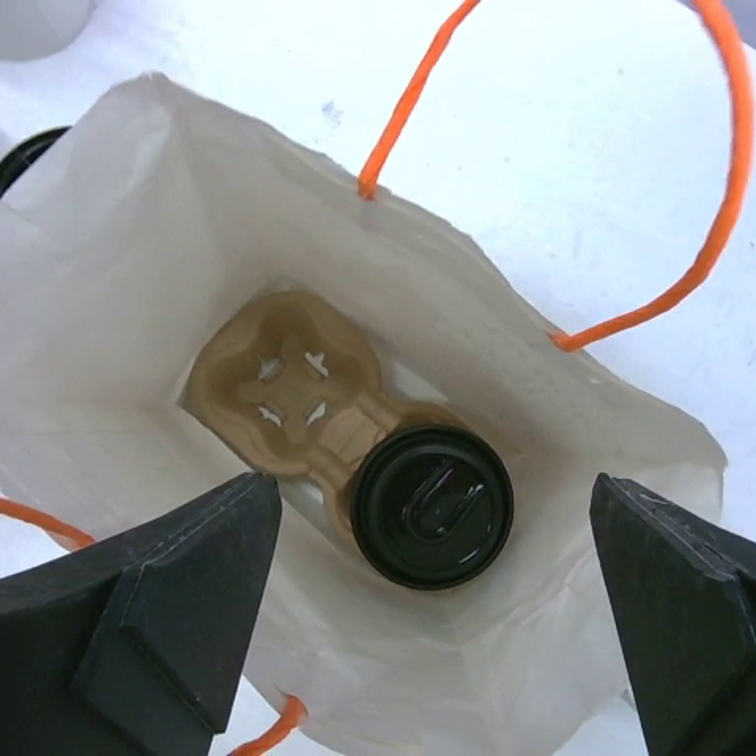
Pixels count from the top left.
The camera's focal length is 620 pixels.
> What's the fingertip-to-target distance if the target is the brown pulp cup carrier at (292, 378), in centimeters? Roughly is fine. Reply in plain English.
Straight-line range from the fingertips to the brown pulp cup carrier at (292, 378): 31cm.
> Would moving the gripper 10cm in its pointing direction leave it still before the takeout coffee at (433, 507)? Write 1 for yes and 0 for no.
0
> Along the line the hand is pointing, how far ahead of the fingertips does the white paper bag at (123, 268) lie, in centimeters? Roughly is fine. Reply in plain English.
To be level with the white paper bag at (123, 268), the gripper must still advance 9cm.
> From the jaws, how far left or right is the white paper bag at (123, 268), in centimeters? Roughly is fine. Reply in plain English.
For the fingers to line up with the white paper bag at (123, 268), the hand should shift 11cm left.
